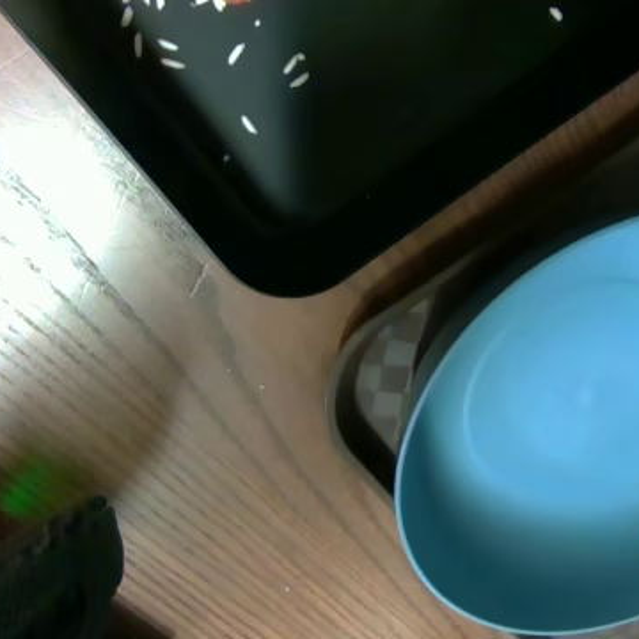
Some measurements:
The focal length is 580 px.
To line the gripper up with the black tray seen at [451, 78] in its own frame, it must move 59 millimetres up.
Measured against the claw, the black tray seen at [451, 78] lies right.
